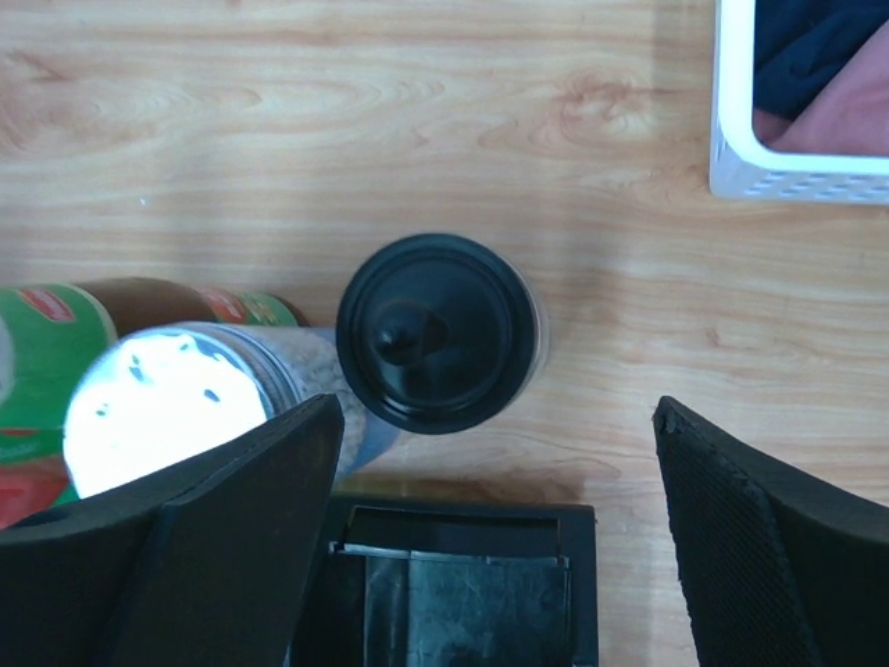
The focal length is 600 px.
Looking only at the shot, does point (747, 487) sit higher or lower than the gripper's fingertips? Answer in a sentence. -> In the shot, point (747, 487) appears lower than the gripper's fingertips.
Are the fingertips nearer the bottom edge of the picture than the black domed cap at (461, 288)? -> Yes.
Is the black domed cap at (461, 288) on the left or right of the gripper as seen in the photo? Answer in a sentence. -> To grasp the black domed cap at (461, 288), the jaws have to slide left.
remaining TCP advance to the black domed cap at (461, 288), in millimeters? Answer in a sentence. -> Moving straight along its axis, the tool tip reaches the level of the black domed cap at (461, 288) after 43mm.
